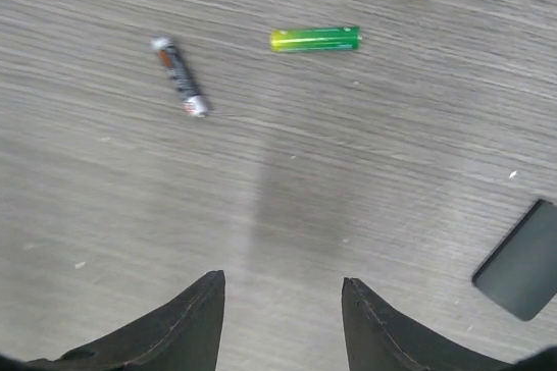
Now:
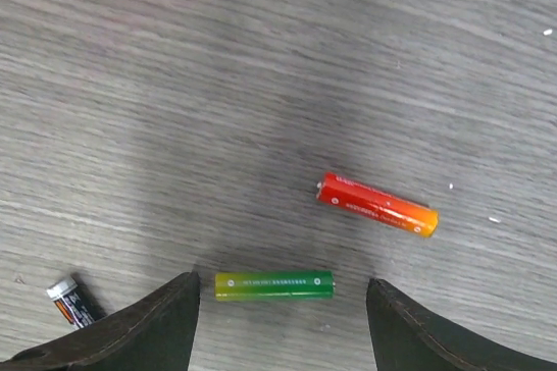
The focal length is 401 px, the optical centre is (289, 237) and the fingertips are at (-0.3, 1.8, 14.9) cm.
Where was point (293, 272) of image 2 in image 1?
[330, 27]
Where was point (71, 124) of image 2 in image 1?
out of view
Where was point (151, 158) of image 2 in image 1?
out of view
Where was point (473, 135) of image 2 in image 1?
out of view
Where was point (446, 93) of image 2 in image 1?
out of view
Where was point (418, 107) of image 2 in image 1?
out of view
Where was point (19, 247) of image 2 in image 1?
[134, 20]
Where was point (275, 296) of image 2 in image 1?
[316, 40]
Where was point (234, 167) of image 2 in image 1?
out of view
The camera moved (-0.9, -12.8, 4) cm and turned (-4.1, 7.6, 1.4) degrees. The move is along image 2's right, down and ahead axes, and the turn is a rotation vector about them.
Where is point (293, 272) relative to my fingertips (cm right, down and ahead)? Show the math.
In image 1: (330, 27)
Lens distortion: small
With the camera's turn undone = (330, 27) rotated by (4.1, -7.6, -1.4) degrees = (272, -10)
Shift in y = -10 - 272 = -282 px
Pixels from centre = -10 - 237 = -247 px
Depth = (focal length · move down - pixels from centre · move ahead) / shift = (401 · (-12.8) - (-247) · 4) / (-282) = (-5132.8 - (-988)) / (-282) = -4144.8 / (-282) = 14.7 cm
Right of the camera = (x - centre x) · depth / focal length = (293 - 289) · 14.7 / 401 = 0.1 cm
Down from the camera = (y - centre y) · depth / focal length = (272 - 237) · 14.7 / 401 = 1.3 cm
From the fingertips = (right, down, depth) - fingertips = (0.1, 1.3, 14.7) - (-0.3, 1.8, 14.9) = (0.4, -0.5, -0.2) cm
Would closing now pinch that exact spot? yes
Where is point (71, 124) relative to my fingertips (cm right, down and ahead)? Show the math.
In image 1: out of view, so can't triangulate
Depth ≈ 13.4 cm
Right of the camera = (x - centre x) · depth / focal length = (71 - 289) · 13.4 / 401 = -7.3 cm
Down from the camera = (y - centre y) · depth / focal length = (124 - 237) · 13.4 / 401 = -3.8 cm
From the fingertips = (right, down, depth) - fingertips = (-7.3, -3.8, 13.4) - (-0.3, 1.8, 14.9) = (-7.0, -5.6, -1.5) cm
Would closing now pinch that exact spot? no
